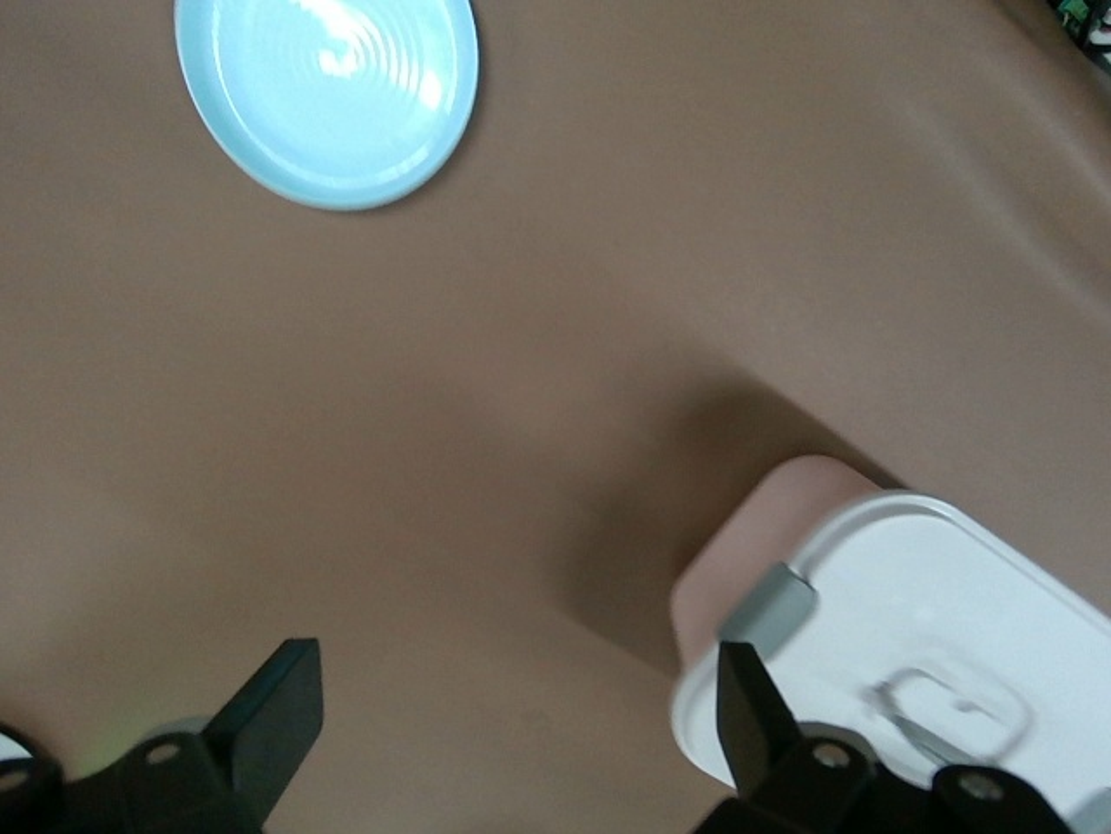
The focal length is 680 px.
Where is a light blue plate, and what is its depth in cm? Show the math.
Position in the image: (337, 99)
Endpoints: (197, 105), (473, 105)
Size in the image = 473 - 197 = 276 px
Actual size ≈ 17.5 cm
Distance = focal length × actual size / size in the image = 680 × 17.5 / 276 = 43.1 cm
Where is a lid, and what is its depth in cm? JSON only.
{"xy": [940, 647], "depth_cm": 42.4}
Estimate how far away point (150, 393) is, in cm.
49.7
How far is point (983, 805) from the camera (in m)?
0.092
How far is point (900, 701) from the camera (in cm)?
43.5
